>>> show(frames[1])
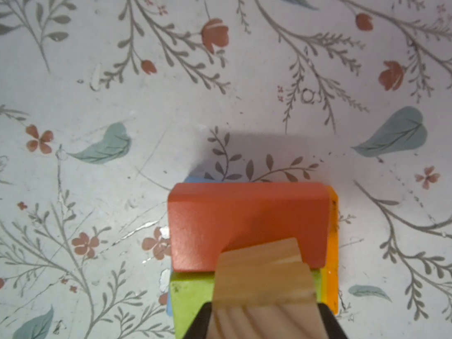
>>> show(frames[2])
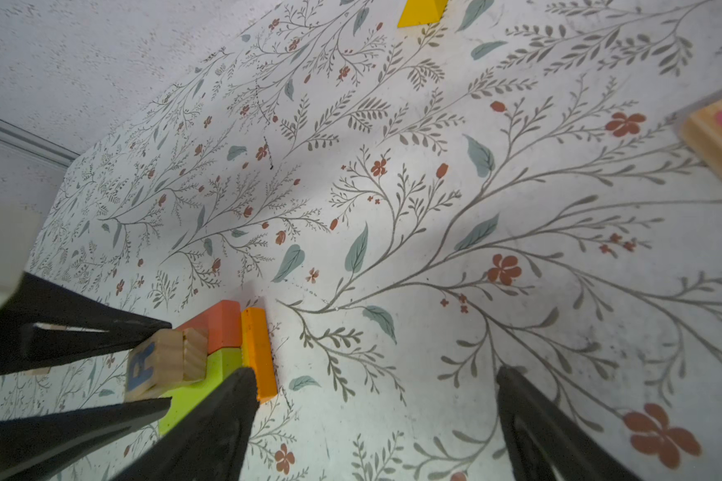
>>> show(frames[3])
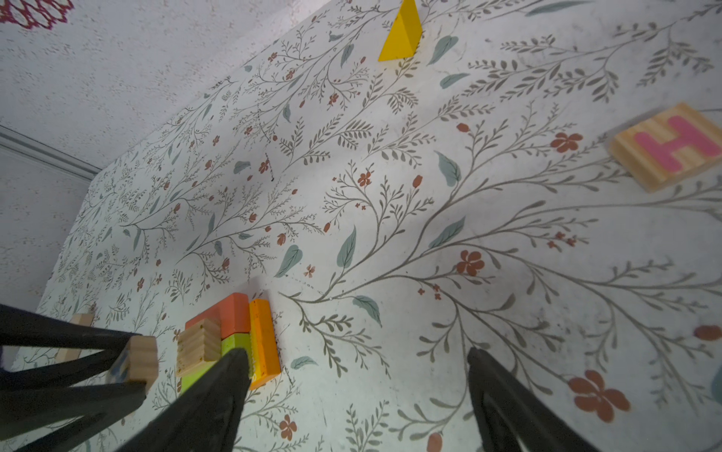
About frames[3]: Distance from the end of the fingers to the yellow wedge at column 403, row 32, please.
25.0 centimetres in a straight line.

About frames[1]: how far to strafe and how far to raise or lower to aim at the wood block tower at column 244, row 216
0.6 centimetres to the left and 2.5 centimetres up, roughly.

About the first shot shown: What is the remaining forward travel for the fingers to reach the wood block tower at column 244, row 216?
2.1 centimetres ahead.

